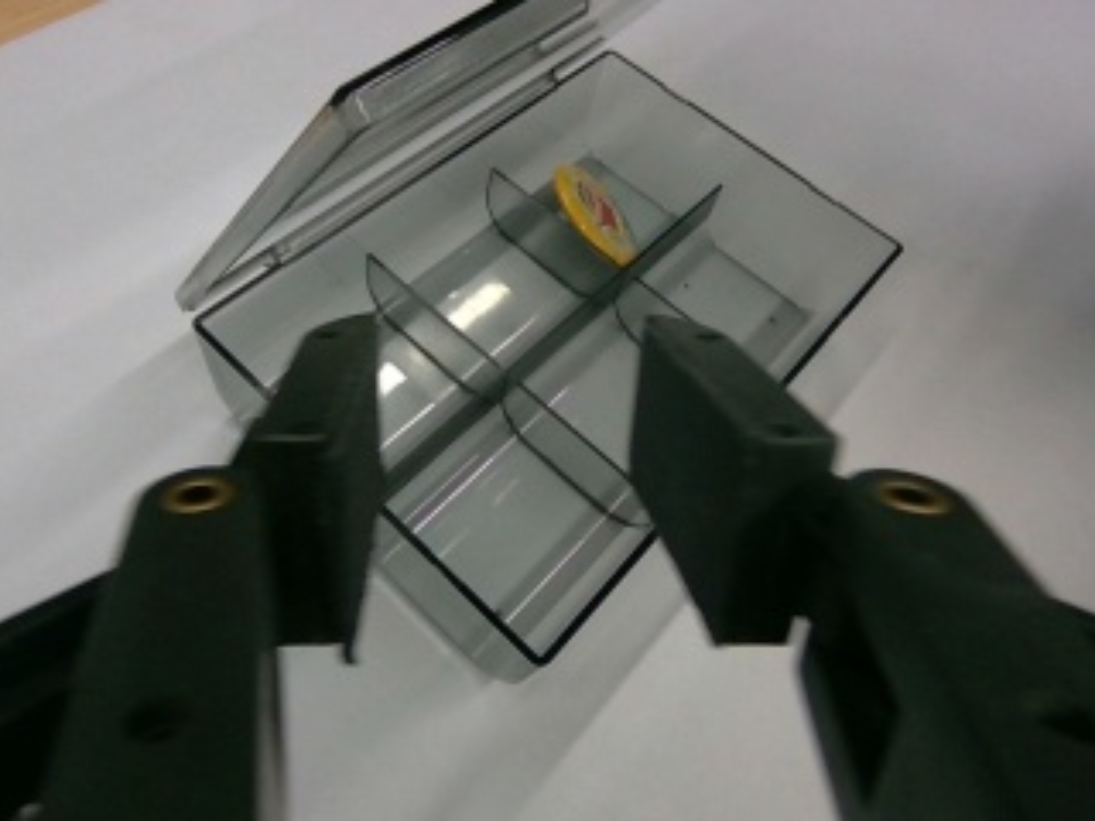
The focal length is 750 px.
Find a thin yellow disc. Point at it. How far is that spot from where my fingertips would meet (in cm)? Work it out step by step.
Where the fingertips would meet: at (521, 424), depth ≈ 11.2 cm
Thin yellow disc: at (583, 196), depth ≈ 25.8 cm
Forward = object depth - fingertip depth = 25.8 - 11.2 = 14.6 cm
Right of the fingertips ≈ 3.5 cm
Down from the fingertips ≈ -7.6 cm
Distance = √(forward² + right² + down²) = √(14.6² + 3.5² + (-7.6)²) = 16.8 cm
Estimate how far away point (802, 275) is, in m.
0.268
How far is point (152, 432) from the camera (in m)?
0.226
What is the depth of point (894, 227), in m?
0.306
